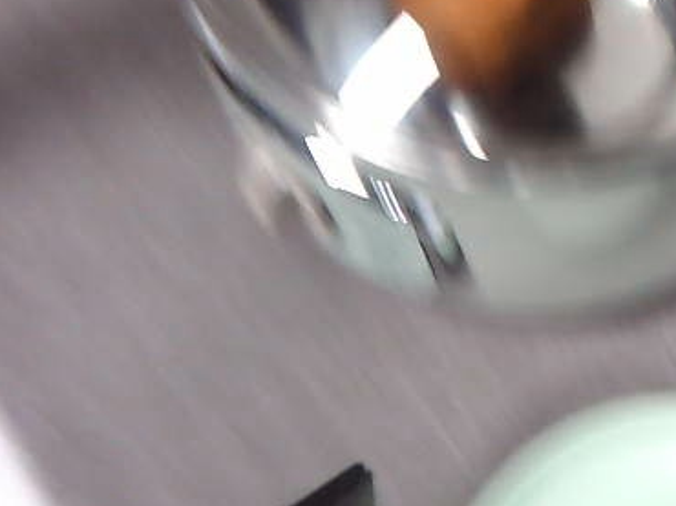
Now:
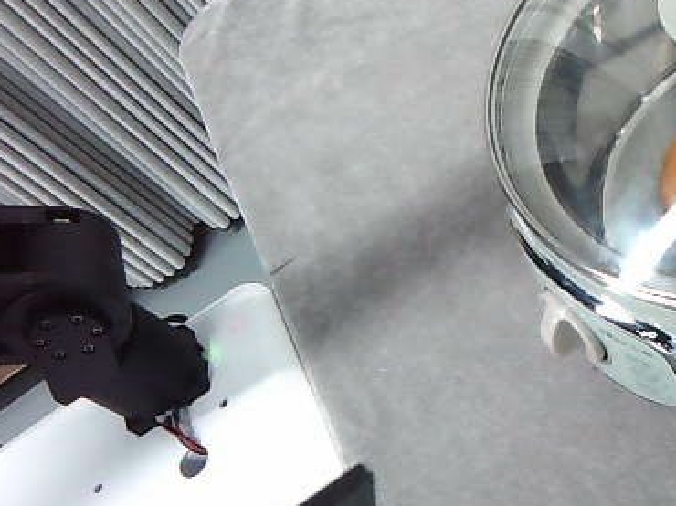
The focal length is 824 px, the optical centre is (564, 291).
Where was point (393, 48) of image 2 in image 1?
out of view
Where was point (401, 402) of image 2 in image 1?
[32, 280]
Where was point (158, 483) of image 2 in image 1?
out of view
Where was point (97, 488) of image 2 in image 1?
out of view
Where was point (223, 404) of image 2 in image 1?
out of view
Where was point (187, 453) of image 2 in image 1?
out of view
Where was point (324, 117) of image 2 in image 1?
out of view
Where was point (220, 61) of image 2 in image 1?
out of view
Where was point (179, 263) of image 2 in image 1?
out of view
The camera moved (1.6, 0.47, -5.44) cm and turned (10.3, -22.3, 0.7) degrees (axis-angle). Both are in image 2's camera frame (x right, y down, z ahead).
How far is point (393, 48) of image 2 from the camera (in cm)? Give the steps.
Match in image 1: out of view, so can't triangulate
Depth ≈ 62.3 cm
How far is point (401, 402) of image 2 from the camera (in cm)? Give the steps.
Match in image 1: (32, 280)
Lens distortion: small
Without the rotation = (32, 280) rotated by (-10.3, 22.3, -0.7) degrees = (408, 426)
Parallax in y = 426 - 402 = 24 px
Pixels from centre = 426 - 291 = 135 px
Depth = (focal length · move down - pixels from centre · move ahead) / parallax = (824 · 0.47 - 135 · (-5.44)) / 24 = (387.28 - (-734.4)) / 24 = 1121.68 / 24 = 46.7 cm
